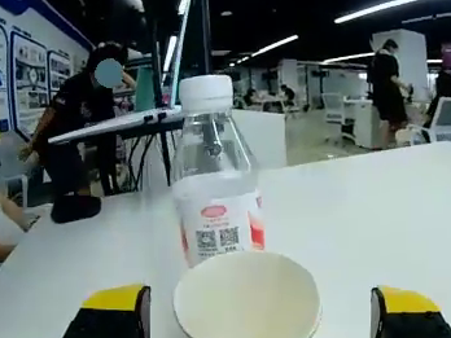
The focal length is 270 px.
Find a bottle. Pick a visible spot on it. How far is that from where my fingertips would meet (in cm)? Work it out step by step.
Where the fingertips would meet: at (280, 281), depth ~ 12.8 cm
Bottle: at (214, 166), depth ~ 15.1 cm
Ahead = object depth - fingertip depth = 15.1 - 12.8 = 2.3 cm
Right of the fingertips ~ -3.5 cm
Down from the fingertips ~ -5.8 cm
Distance = sqrt(ahead**2 + right**2 + down**2) = sqrt(2.3**2 + (-3.5)**2 + (-5.8)**2) = 7.2 cm
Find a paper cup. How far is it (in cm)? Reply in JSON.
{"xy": [246, 307], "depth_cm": 11.7}
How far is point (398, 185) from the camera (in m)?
0.449
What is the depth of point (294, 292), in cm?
12.0
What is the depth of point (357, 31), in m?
4.908
